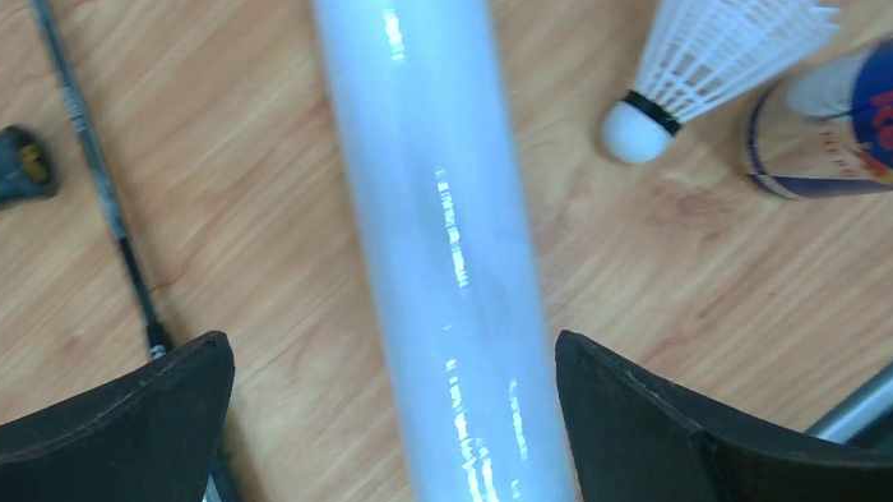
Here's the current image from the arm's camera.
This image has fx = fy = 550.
If a sheet were pulled sideways across the picture so it covered the white shuttlecock before the tube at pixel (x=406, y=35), which side would it come from, left or right?
=> Right.
Tap the tube on its left side, camera view. Does the tube end up closer or farther, relative to the white shuttlecock?
=> Closer.
